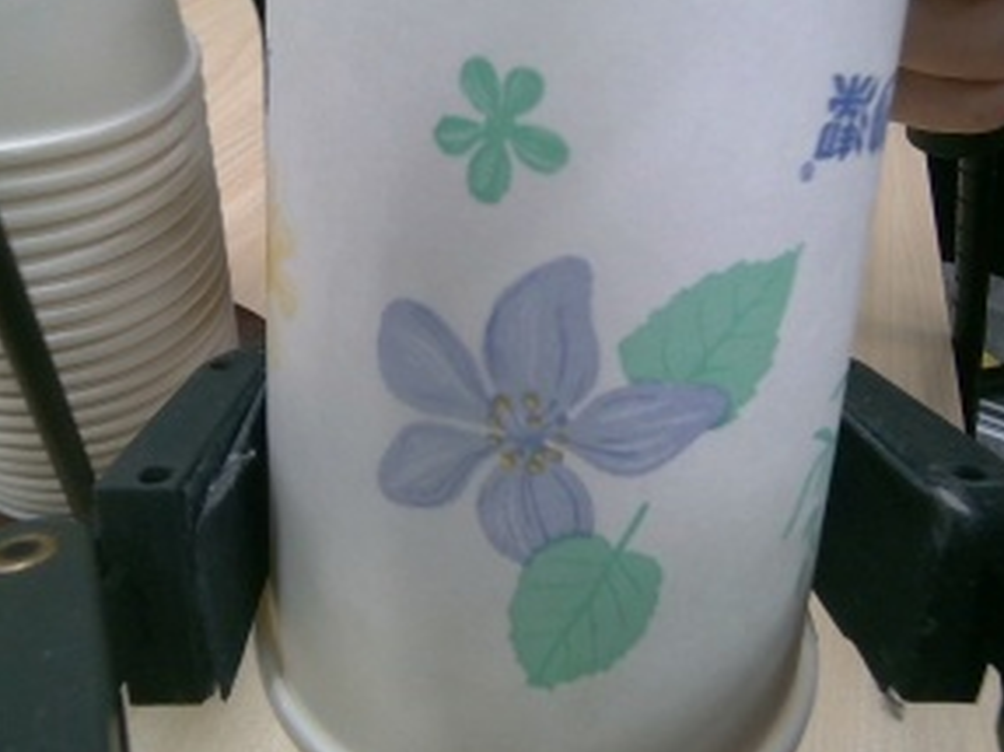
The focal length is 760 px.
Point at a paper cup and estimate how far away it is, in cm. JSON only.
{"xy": [582, 99], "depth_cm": 4.4}
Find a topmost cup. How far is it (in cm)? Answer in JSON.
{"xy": [12, 15], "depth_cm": 10.5}
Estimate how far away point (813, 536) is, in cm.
6.4
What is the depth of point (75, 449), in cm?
14.1
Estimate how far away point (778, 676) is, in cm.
6.7
